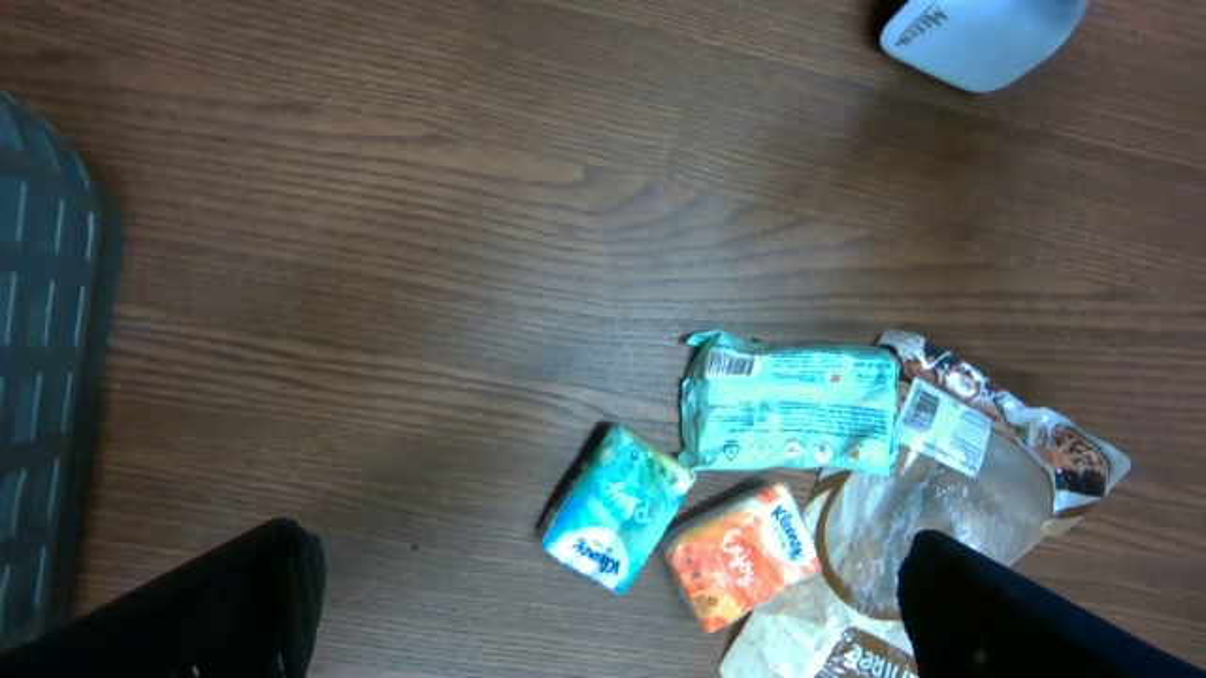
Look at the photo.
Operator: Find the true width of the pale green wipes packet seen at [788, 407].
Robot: Approximately 6.5 centimetres.
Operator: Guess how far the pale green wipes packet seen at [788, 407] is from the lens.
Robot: Close to 33.1 centimetres.
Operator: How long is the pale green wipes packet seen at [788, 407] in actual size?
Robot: I make the pale green wipes packet seen at [788, 407] about 11.5 centimetres.
